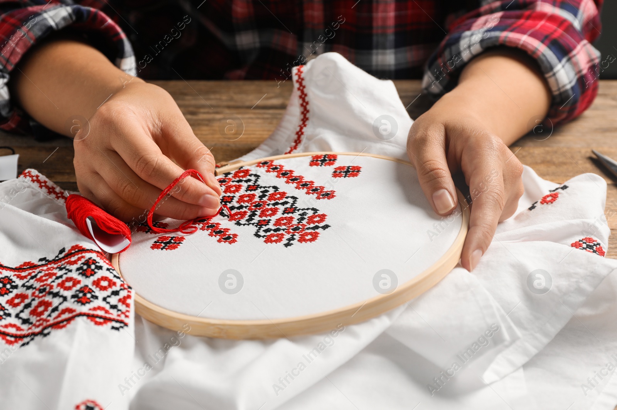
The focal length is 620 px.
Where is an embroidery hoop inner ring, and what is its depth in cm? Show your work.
Position in the image: (313, 319)
Endpoints: (143, 317), (459, 255)
Span in the image = √((459 - 143)² + (317 - 255)²) = 322 px
True span ≈ 18.5 cm
Distance = focal length × true span / span in the image = 620 × 18.5 / 322 = 35.6 cm
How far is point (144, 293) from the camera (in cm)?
37.4
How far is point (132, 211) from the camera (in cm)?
43.6
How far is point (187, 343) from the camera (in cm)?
36.0
